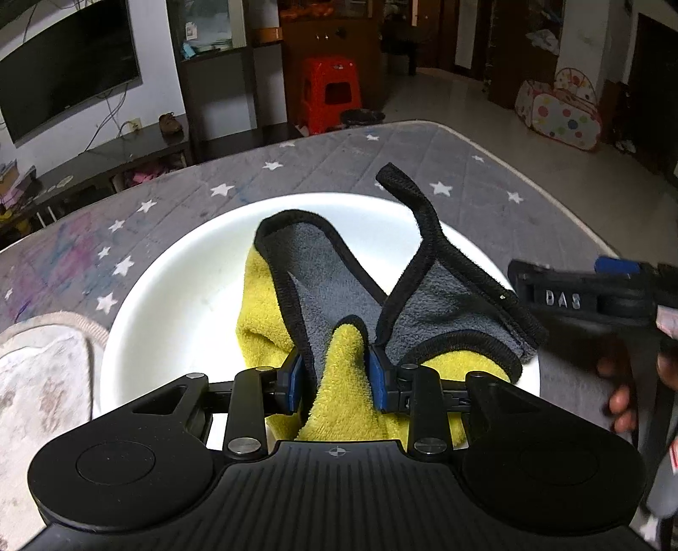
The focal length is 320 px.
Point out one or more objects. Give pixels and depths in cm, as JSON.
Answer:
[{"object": "white round bowl", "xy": [178, 296], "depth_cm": 17.2}]

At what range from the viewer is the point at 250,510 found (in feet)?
0.14

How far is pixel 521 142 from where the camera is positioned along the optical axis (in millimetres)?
1965

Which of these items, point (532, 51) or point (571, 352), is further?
point (532, 51)

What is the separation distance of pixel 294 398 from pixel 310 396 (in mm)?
22

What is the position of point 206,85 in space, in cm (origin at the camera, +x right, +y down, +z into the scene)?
(-76.4, -112.3, 147.4)

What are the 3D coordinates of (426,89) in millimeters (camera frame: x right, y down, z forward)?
(926, -1975, 2784)

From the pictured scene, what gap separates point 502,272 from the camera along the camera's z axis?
0.21 meters

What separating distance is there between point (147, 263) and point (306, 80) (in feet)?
5.89

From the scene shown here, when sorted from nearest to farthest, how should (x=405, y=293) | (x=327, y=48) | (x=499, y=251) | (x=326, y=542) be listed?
(x=326, y=542) < (x=405, y=293) < (x=499, y=251) < (x=327, y=48)

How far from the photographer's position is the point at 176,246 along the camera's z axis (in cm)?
17.8

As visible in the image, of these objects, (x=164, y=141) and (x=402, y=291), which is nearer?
(x=402, y=291)

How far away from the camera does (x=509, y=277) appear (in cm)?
20.2

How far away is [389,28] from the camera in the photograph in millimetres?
2891

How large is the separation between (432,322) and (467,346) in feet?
0.06

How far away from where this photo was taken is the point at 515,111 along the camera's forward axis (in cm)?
253.0

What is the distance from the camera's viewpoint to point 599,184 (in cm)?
163.6

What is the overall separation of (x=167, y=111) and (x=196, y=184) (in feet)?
5.76
